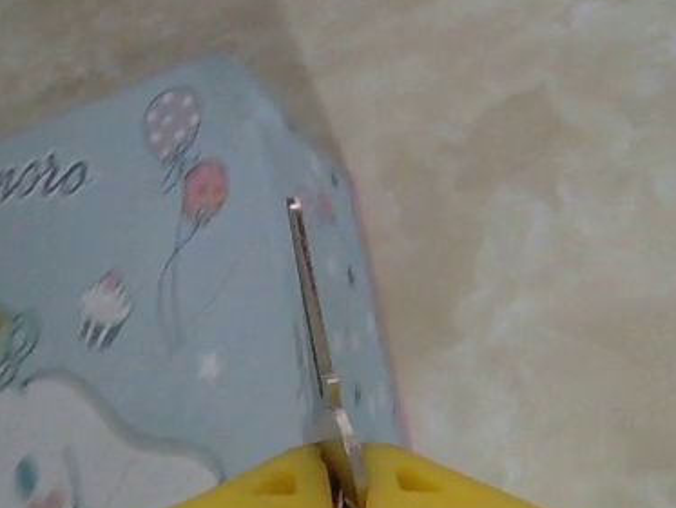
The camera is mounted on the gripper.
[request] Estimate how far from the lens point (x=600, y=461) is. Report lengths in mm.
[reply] ~182 millimetres.
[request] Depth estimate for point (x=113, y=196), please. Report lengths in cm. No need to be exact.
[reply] ~16 centimetres.
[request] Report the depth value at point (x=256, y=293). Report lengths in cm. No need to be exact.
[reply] ~14 centimetres.
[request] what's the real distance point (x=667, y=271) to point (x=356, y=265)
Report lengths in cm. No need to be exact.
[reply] ~8 centimetres.
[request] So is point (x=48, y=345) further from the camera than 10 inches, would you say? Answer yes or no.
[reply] No.
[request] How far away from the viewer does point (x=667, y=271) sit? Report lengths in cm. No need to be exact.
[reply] ~19 centimetres.
